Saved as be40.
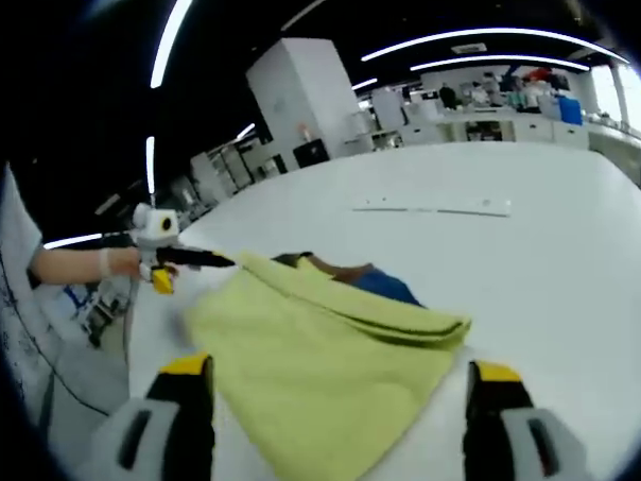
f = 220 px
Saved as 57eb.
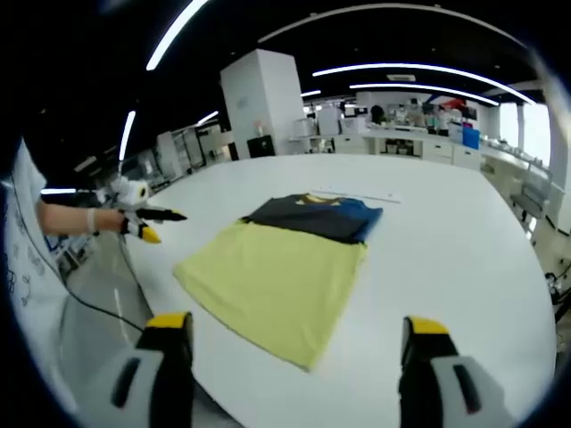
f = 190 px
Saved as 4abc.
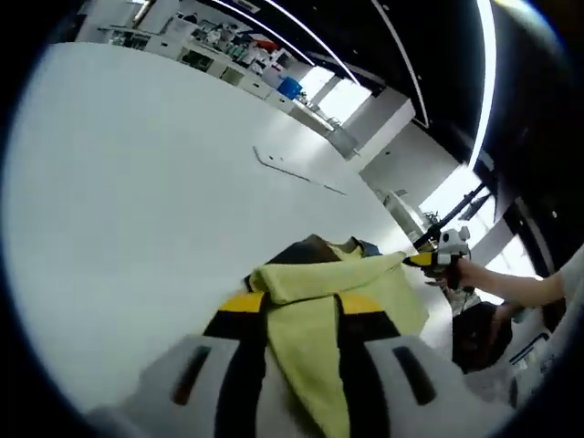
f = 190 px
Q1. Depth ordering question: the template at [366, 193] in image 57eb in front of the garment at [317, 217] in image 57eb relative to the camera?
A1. No.

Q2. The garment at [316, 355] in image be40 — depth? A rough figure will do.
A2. Depth: 18 centimetres.

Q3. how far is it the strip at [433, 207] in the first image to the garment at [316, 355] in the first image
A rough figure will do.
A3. ~29 centimetres

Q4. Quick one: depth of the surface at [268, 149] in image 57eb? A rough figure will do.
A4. It's about 268 centimetres away.

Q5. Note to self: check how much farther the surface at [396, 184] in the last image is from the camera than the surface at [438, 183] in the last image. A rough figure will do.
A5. 72 centimetres, approximately.

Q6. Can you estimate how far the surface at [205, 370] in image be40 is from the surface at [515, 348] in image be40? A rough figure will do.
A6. Looks like 20 centimetres.

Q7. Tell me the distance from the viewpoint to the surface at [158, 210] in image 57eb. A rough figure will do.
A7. The surface at [158, 210] in image 57eb sits about 37 centimetres away.

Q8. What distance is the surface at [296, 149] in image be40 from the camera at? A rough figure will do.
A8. The depth is 266 centimetres.

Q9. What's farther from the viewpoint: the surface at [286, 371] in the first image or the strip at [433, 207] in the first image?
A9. the strip at [433, 207] in the first image

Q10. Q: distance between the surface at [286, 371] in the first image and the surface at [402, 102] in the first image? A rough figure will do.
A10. roughly 252 centimetres

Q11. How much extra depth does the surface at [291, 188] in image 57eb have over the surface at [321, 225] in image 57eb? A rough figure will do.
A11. Looks like 26 centimetres.

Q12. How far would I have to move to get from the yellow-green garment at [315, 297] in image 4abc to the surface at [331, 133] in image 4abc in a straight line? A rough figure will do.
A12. ~303 centimetres

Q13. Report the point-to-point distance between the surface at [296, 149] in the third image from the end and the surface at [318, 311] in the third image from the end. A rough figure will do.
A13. Approximately 276 centimetres.

